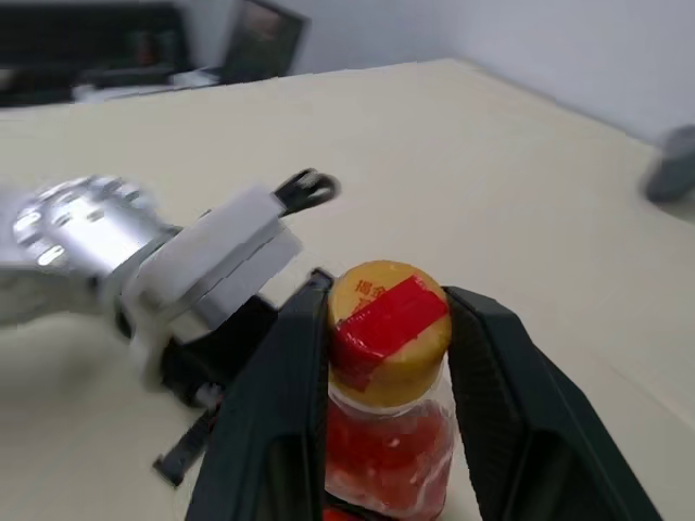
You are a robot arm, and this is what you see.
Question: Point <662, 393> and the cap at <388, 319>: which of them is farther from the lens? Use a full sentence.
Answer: Between the cap at <388, 319> and point <662, 393>, the one that lies farther from the camera is point <662, 393>.

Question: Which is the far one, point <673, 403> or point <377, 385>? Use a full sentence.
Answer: Given point <673, 403> and point <377, 385>, the farther one from the lens is point <673, 403>.

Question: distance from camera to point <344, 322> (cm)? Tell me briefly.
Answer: The depth of point <344, 322> is 8.6 cm.

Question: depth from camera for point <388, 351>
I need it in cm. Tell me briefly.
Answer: The camera sees point <388, 351> at a depth of 8.2 cm.

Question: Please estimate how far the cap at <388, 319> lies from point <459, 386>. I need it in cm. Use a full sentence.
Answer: The real-world distance between the cap at <388, 319> and point <459, 386> is approximately 1.9 cm.

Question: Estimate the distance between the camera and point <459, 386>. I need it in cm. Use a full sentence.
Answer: From where the picture was taken, point <459, 386> is about 8.4 cm away.

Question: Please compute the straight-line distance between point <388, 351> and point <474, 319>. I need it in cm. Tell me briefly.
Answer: The 3D distance between point <388, 351> and point <474, 319> comes to 1.7 cm.

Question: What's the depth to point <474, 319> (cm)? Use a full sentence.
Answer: The distance from the camera to point <474, 319> comes out to 7.7 cm.

